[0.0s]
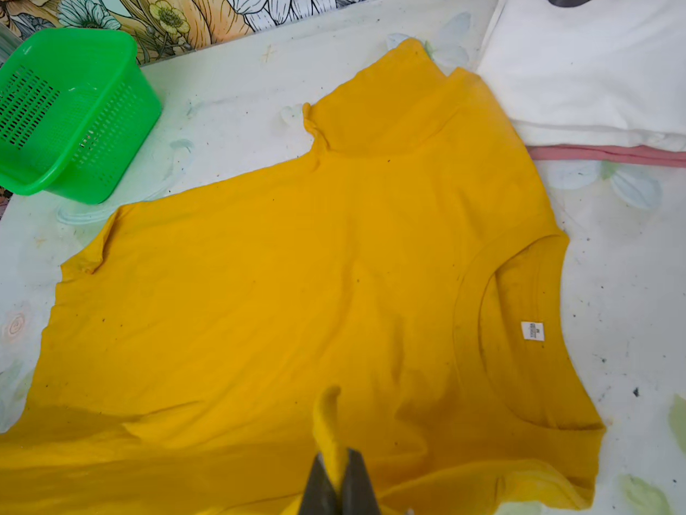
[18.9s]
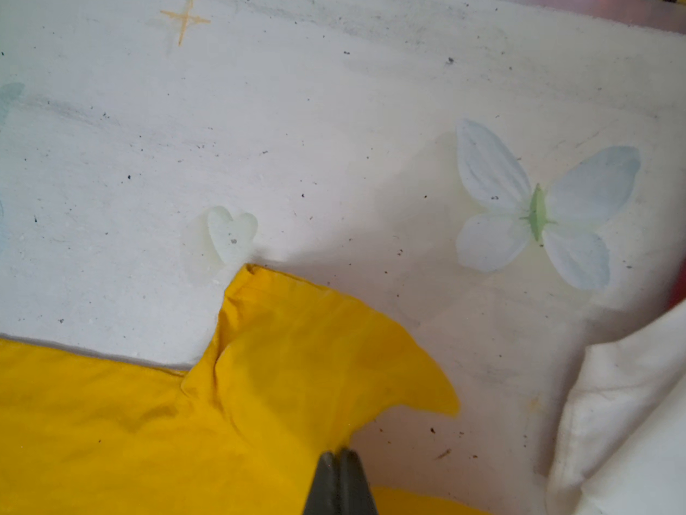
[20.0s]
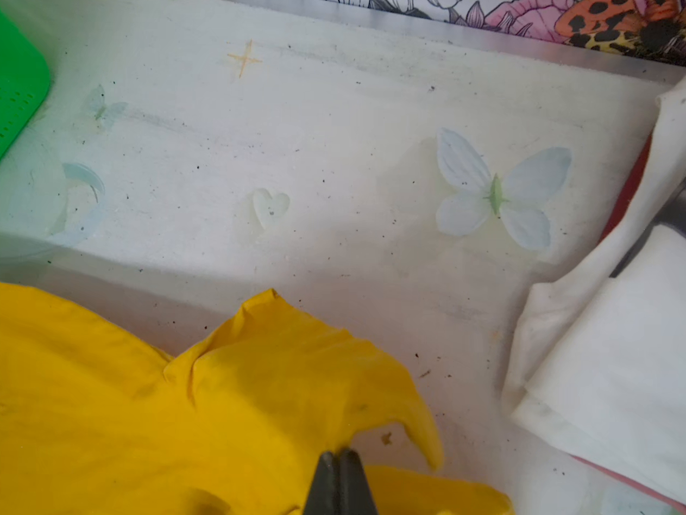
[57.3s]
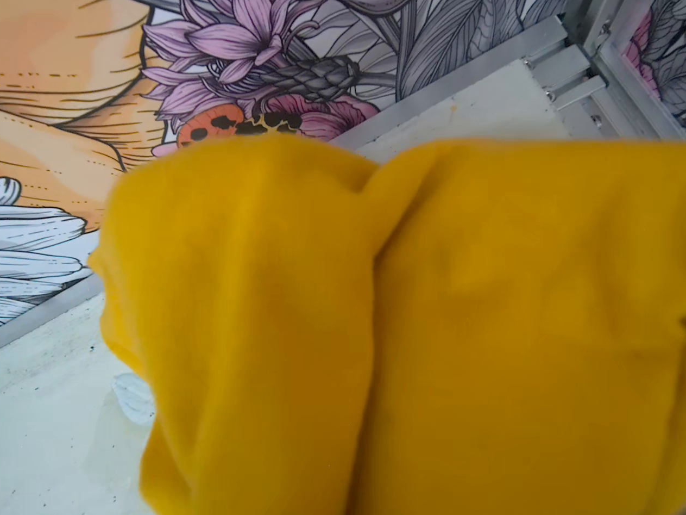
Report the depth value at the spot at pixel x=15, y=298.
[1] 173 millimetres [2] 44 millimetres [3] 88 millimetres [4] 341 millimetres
[4] 341 millimetres
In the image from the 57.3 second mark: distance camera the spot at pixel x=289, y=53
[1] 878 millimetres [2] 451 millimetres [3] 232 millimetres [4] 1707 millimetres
[3] 232 millimetres
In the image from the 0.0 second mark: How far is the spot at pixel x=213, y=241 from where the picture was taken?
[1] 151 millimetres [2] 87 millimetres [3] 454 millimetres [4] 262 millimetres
[3] 454 millimetres
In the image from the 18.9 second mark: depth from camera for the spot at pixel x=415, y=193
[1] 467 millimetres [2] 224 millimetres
[2] 224 millimetres
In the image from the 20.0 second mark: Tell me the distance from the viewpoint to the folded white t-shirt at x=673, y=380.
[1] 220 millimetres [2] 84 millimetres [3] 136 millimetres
[1] 220 millimetres
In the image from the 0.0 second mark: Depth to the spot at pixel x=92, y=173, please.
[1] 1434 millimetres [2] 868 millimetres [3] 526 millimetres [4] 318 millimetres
[3] 526 millimetres
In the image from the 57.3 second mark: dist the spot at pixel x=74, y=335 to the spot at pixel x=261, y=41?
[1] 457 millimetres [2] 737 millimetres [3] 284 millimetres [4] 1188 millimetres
[3] 284 millimetres
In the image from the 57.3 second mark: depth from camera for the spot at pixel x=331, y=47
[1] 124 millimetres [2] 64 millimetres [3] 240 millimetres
[3] 240 millimetres
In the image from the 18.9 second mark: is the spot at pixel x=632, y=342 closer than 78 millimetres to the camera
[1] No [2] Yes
[1] No
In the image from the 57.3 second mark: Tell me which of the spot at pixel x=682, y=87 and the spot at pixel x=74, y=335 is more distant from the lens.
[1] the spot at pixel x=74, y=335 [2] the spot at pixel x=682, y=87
[1] the spot at pixel x=74, y=335
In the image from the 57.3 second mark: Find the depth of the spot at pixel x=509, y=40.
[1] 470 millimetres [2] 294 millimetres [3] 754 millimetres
[2] 294 millimetres
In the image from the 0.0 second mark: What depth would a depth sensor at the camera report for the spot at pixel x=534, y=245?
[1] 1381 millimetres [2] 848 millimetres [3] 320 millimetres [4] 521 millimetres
[3] 320 millimetres
